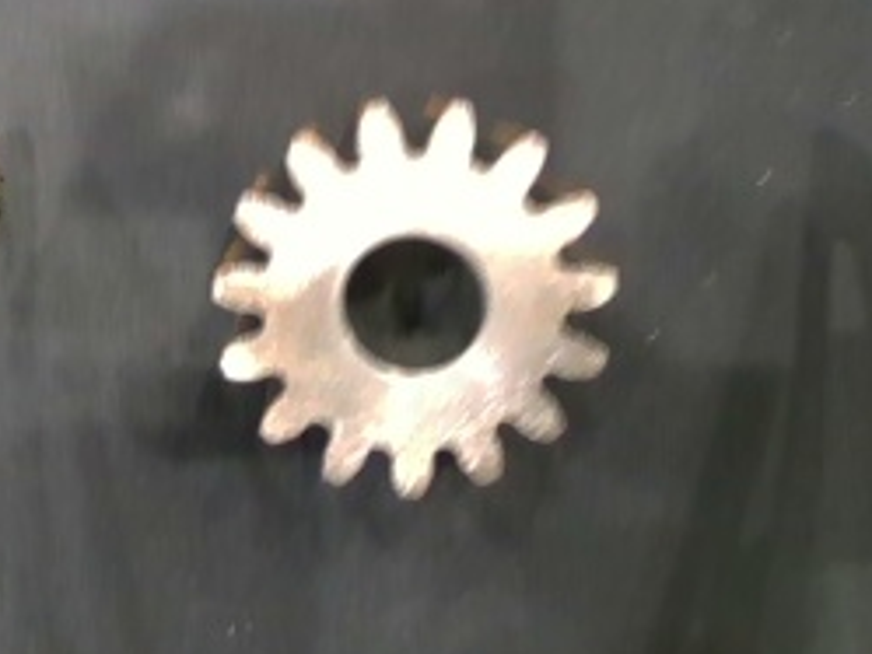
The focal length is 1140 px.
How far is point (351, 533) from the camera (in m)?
0.148
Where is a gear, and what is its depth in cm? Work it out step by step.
Pixel: (425, 211)
Edges: (214, 290), (596, 305)
Size in the image = √((596 − 214)² + (305 − 290)²) = 382 px
Physical size ≈ 4.2 cm
Depth = focal length × physical size ÷ size in the image = 1140 × 4.2 ÷ 382 = 12.5 cm
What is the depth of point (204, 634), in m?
0.150
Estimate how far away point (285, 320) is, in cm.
12.5
